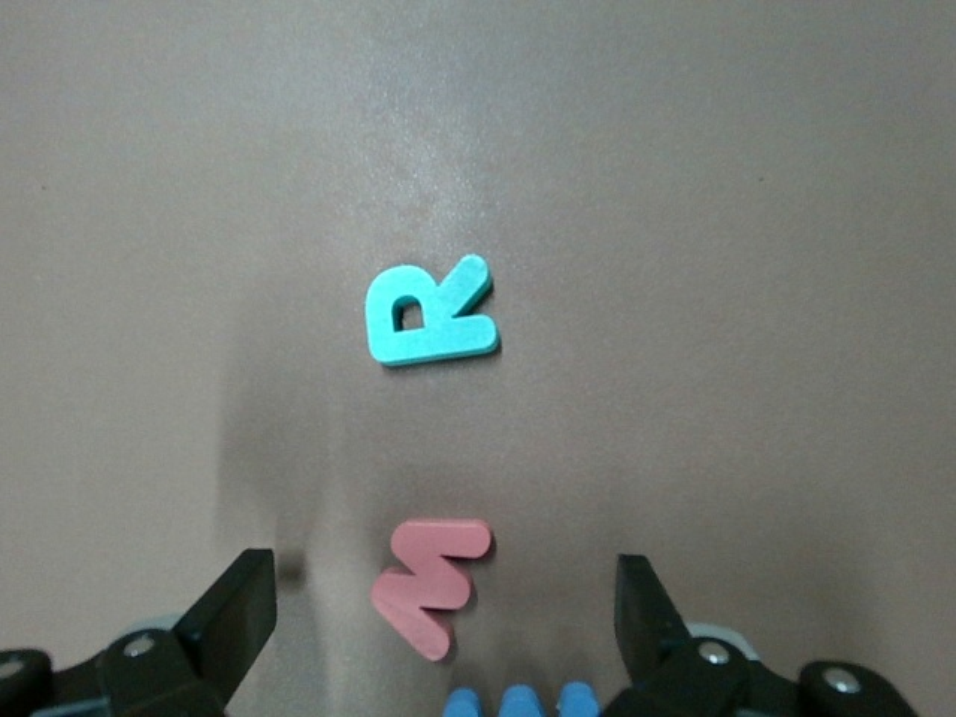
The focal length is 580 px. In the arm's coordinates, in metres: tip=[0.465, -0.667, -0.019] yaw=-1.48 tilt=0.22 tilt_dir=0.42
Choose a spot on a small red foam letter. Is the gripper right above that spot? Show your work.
Small red foam letter: pixel (407, 598)
Spot straight below the gripper: (446, 583)
Offset right in the picture: about -0.008 m
Offset up in the picture: about 0.001 m
Picture right, in the arm's axes = (cos(yaw), sin(yaw)) = (cos(-1.48), sin(-1.48)) = (0.091, -0.996)
Picture up, in the arm's axes = (-sin(yaw), cos(yaw)) = (0.996, 0.091)
Move = offset right * picture right + offset up * picture up = -0.008 * (0.091, -0.996) + 0.001 * (0.996, 0.091) = (0.000, 0.008) m
Goal = tip + move = (0.465, -0.667) + (0.000, 0.008) = (0.465, -0.659) m
Length of the move = sqrt(0.000^2 + 0.008^2) = 0.008 m
Lined up (within 0.02 m)? 0.008 < 0.02, so yes
